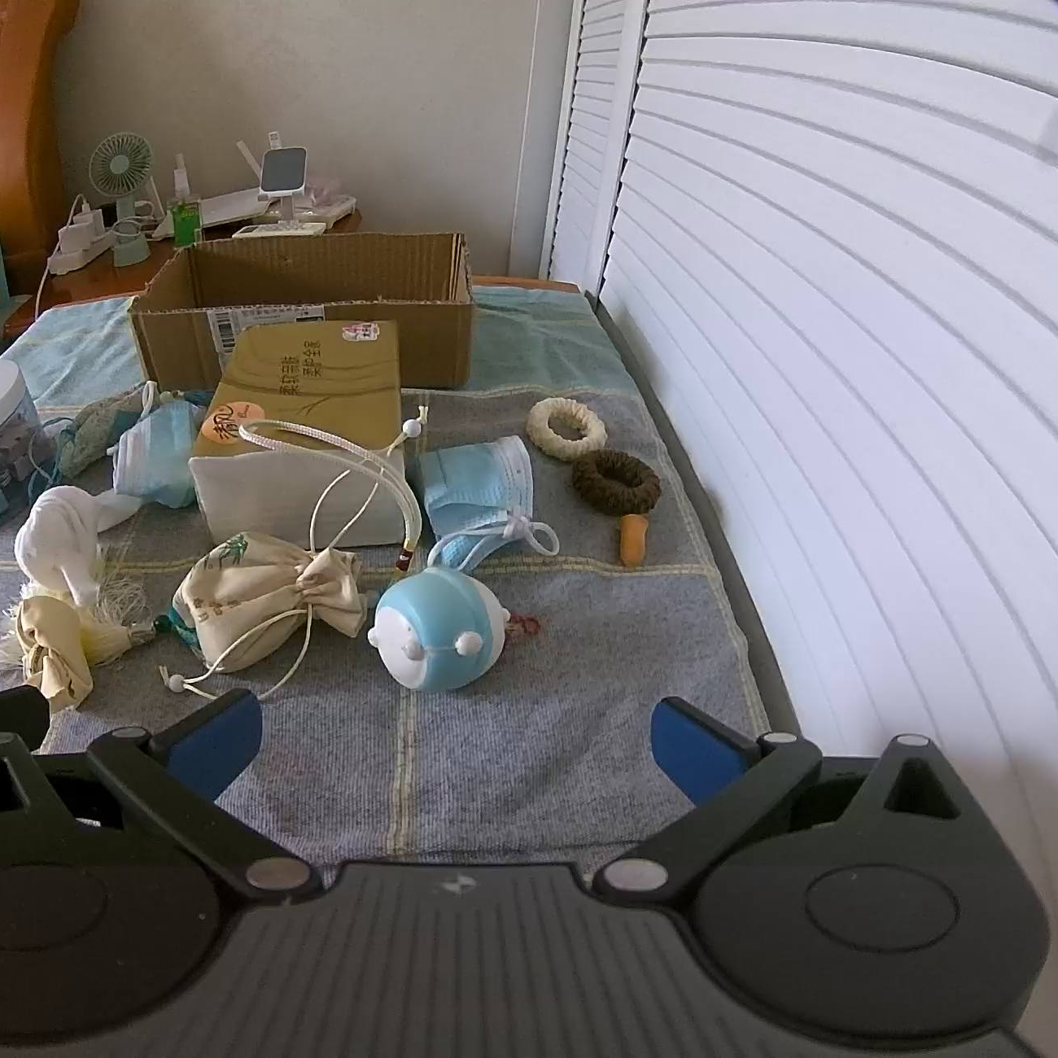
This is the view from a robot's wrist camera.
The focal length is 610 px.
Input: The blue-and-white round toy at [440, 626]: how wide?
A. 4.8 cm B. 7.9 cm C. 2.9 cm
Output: A. 4.8 cm
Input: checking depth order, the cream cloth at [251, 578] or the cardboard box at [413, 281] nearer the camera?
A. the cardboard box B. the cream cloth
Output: B. the cream cloth
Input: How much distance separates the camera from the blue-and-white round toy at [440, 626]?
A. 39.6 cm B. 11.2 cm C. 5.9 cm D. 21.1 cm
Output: D. 21.1 cm
